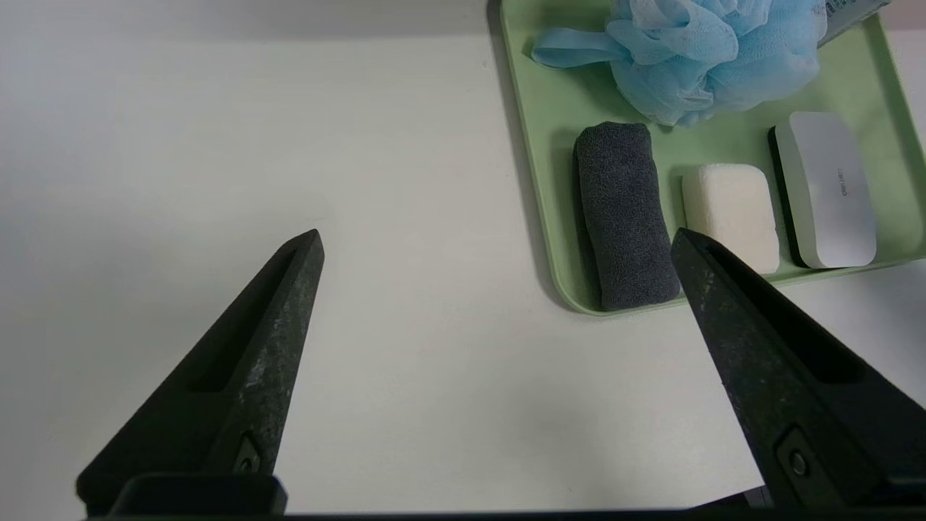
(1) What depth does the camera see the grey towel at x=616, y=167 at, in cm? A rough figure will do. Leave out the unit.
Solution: 31
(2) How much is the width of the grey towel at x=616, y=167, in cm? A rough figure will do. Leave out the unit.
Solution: 5
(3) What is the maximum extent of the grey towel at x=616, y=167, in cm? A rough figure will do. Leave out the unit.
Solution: 13
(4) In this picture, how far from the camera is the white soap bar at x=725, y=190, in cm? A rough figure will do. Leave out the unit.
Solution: 34
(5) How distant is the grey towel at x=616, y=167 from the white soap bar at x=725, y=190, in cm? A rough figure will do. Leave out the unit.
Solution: 10
